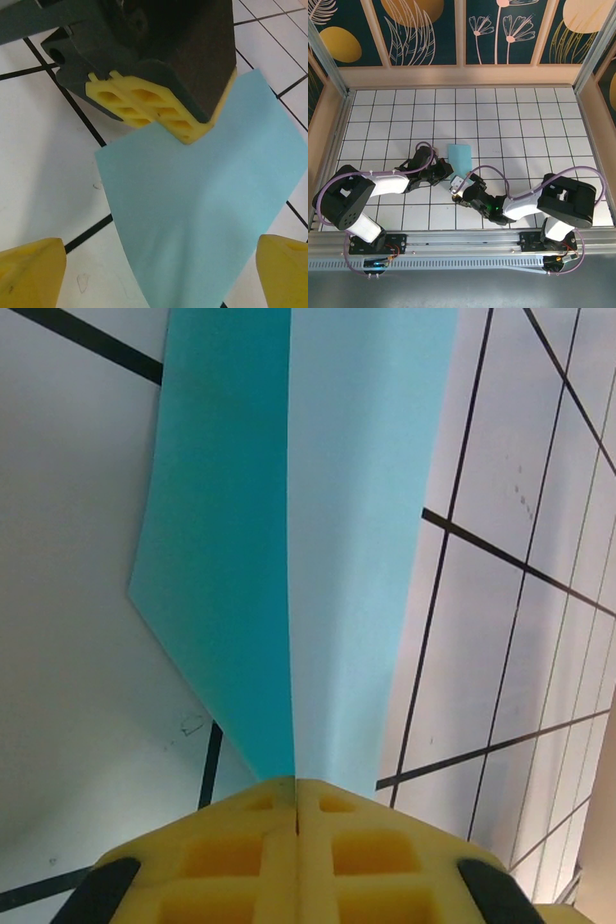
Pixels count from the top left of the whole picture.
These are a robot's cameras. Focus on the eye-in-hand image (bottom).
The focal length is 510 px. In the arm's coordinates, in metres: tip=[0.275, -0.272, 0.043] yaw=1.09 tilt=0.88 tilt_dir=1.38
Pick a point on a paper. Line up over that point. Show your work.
Paper: pixel (362, 539)
Going straight down, the gripper lands at: (180, 747)
Error right in the image ≈ 0.065 m
Error up in the image ≈ 0.043 m
Image right, in the arm's axes = (cos(yaw), sin(yaw)) = (cos(1.09), sin(1.09)) = (0.462, 0.887)
Image up, in the arm's axes = (-sin(yaw), cos(yaw)) = (-0.887, 0.462)
Move = error right × image right + error up × image up = 0.065 × (0.462, 0.887) + 0.043 × (-0.887, 0.462) = (-0.008, 0.078) m
Goal = tip + move = (0.275, -0.272) + (-0.008, 0.078) = (0.267, -0.194) m
Length of the move = √((-0.008)² + 0.078²) = 0.078 m
Lined up before the move (within 0.02 m)? 0.078 ≥ 0.02, so no
